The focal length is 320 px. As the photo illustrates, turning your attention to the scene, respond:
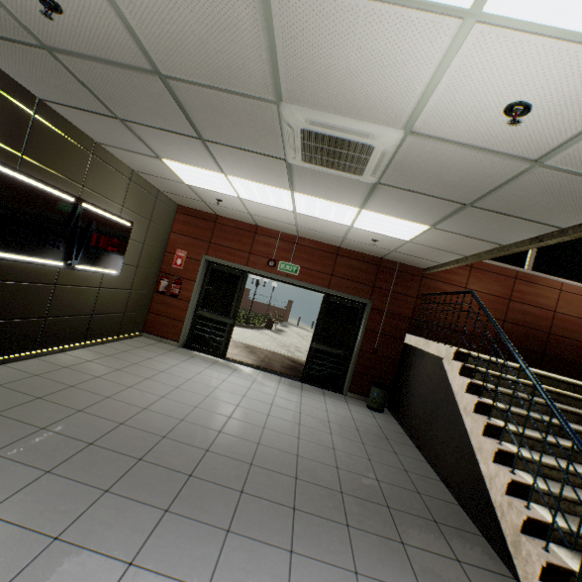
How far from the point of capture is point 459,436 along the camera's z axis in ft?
14.2

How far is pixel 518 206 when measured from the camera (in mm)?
3112

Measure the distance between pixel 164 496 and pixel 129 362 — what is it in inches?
136

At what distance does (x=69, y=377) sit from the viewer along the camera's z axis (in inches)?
168

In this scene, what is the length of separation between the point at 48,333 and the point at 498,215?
6200 mm

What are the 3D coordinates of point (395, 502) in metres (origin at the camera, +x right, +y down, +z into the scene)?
(1.13, 2.30, 3.44)

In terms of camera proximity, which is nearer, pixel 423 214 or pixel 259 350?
pixel 423 214

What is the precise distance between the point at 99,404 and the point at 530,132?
4843mm

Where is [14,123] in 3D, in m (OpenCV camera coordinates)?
(-3.05, -1.85, 3.48)

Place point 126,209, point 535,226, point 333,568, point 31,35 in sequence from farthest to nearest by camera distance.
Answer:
point 126,209
point 535,226
point 31,35
point 333,568

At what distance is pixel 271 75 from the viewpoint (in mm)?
2204

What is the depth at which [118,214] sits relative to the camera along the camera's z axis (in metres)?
5.59

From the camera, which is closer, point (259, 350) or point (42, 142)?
point (42, 142)

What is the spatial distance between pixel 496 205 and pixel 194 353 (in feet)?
20.9

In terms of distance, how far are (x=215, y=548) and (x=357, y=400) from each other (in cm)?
542

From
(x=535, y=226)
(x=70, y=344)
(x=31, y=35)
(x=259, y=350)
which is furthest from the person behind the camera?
(x=259, y=350)

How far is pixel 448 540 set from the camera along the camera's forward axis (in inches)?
119

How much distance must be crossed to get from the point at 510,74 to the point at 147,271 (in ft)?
22.9

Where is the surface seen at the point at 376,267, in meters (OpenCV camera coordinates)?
(1.99, -0.54, 7.38)

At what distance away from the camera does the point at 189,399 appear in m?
4.65

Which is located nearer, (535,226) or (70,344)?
(535,226)

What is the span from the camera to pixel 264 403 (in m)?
5.35

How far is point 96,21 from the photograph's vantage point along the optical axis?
2138 millimetres
